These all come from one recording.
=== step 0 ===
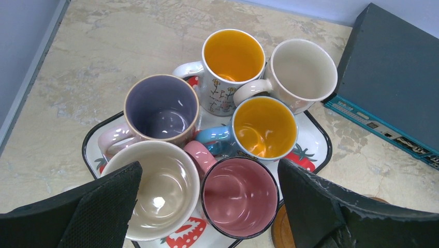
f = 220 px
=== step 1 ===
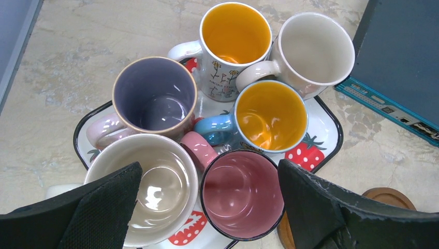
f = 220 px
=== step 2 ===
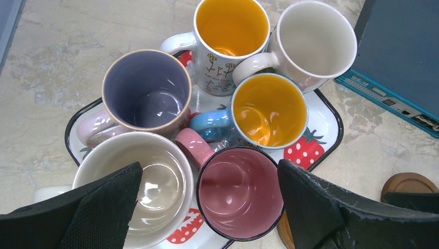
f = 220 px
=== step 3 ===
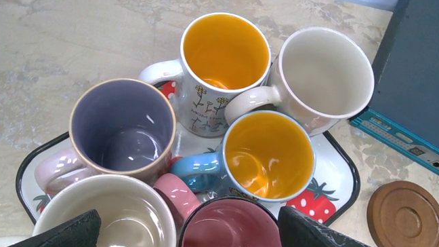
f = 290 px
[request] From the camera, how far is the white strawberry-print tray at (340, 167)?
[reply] 38.5 centimeters
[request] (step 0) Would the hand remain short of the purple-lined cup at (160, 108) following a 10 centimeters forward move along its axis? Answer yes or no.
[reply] yes
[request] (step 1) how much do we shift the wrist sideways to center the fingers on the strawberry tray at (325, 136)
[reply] right: 18.0 centimeters
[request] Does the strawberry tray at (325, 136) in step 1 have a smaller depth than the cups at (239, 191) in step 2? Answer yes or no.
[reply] no
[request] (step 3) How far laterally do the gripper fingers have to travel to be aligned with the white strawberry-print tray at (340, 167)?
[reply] right: 18.6 centimeters
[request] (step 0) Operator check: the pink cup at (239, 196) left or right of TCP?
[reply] right
